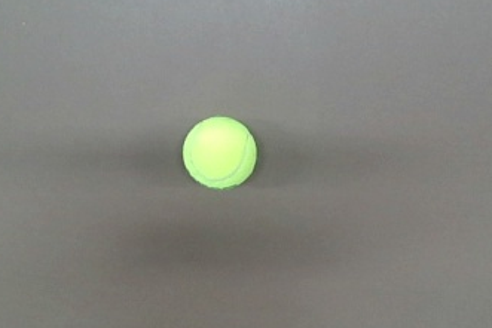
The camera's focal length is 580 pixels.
Across, is the ball bigger than 8 centimetres?
no
Depth estimate for the ball, please. Round it.
approx. 47 centimetres
